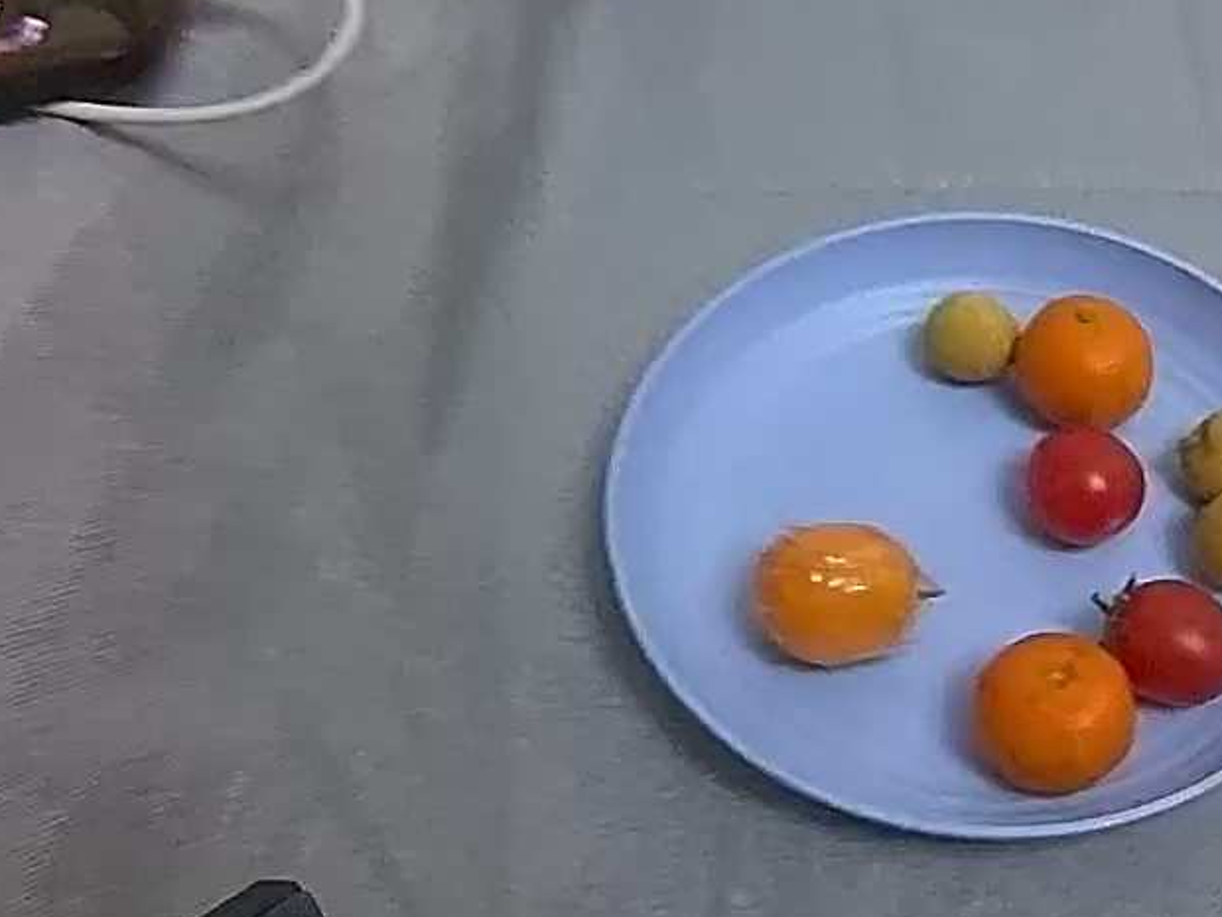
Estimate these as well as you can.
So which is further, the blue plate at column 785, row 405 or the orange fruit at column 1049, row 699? the blue plate
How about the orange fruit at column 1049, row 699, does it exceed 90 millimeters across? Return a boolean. false
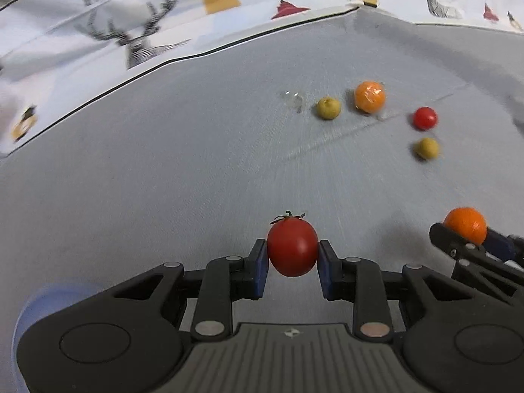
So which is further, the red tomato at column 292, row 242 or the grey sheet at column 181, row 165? the grey sheet
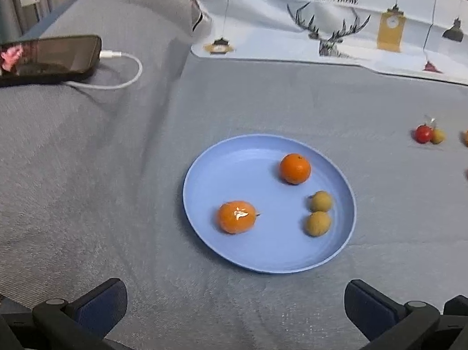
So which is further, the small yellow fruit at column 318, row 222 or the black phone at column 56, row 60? the small yellow fruit
